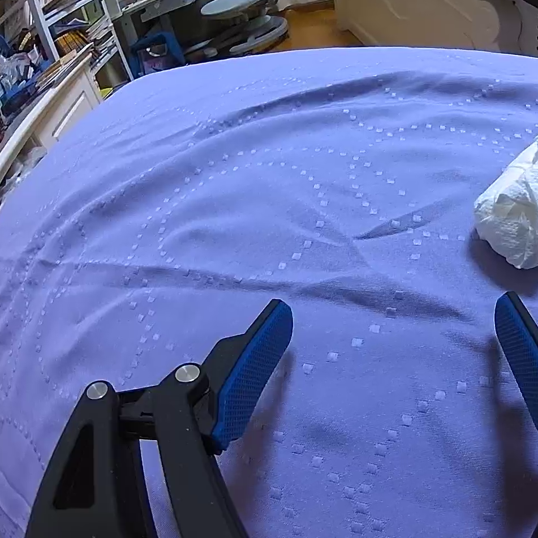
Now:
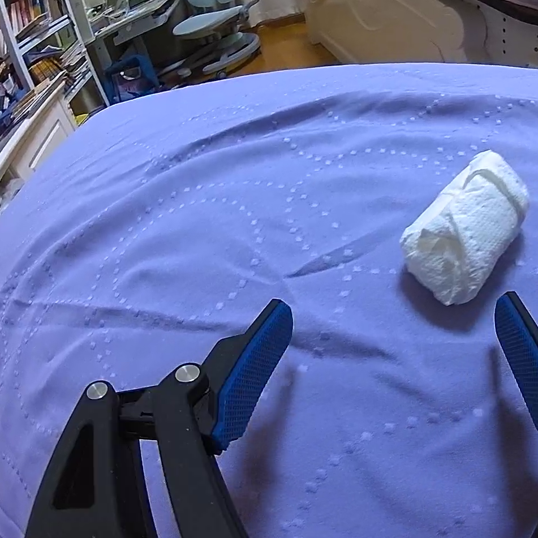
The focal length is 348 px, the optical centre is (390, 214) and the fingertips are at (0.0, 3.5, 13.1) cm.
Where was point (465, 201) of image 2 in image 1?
out of view
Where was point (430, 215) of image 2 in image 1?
[504, 183]
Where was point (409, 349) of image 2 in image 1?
[480, 310]
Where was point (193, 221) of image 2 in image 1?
[249, 183]
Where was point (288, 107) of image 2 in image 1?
[344, 80]
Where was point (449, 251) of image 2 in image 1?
[525, 216]
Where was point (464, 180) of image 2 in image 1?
[533, 155]
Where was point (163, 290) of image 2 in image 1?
[216, 249]
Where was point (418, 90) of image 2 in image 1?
[473, 74]
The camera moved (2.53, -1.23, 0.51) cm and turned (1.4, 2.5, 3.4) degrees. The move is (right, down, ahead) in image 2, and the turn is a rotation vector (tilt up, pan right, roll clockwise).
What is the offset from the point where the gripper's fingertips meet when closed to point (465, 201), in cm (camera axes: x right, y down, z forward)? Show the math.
Match in image 1: out of view, so can't triangulate
Depth ~ 12.9 cm
Right of the camera = (x - centre x) * depth / focal length = (465 - 390) * 12.9 / 348 = 2.8 cm
Down from the camera = (y - centre y) * depth / focal length = (201 - 214) * 12.9 / 348 = -0.5 cm
From the fingertips = (right, down, depth) - fingertips = (2.8, -0.5, 12.9) - (0.0, 3.5, 13.1) = (2.8, -4.0, -0.2) cm
Between the fingers? no
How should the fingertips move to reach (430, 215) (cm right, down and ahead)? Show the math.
Match in image 1: (504, 183)
Lens distortion: too large to triangulate
Depth ~ 13.4 cm
Right of the camera = (x - centre x) * depth / focal length = (430 - 390) * 13.4 / 348 = 1.5 cm
Down from the camera = (y - centre y) * depth / focal length = (215 - 214) * 13.4 / 348 = 0.0 cm
From the fingertips = (right, down, depth) - fingertips = (1.5, 0.0, 13.4) - (0.0, 3.5, 13.1) = (1.5, -3.5, 0.3) cm
Between the fingers? no
